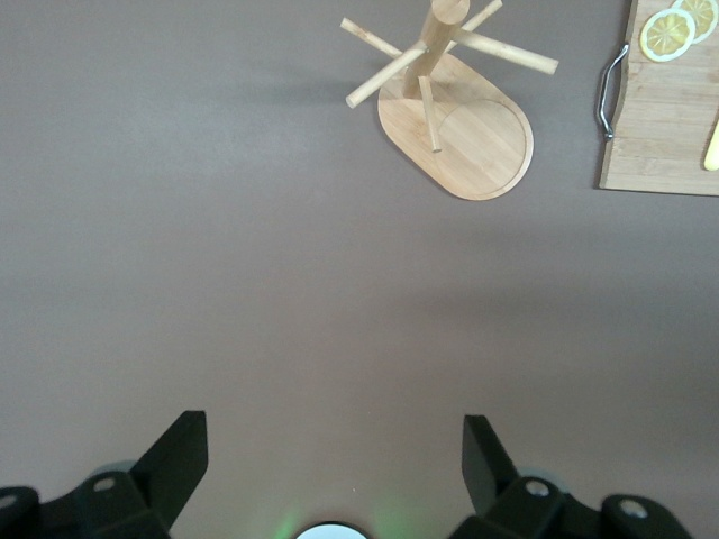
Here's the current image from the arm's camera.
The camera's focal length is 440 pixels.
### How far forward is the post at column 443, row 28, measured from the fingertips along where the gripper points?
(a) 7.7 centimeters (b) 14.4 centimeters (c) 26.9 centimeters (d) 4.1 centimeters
b

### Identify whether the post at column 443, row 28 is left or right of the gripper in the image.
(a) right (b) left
a

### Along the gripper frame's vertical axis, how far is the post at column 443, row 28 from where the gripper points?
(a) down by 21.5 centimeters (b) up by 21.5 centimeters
b

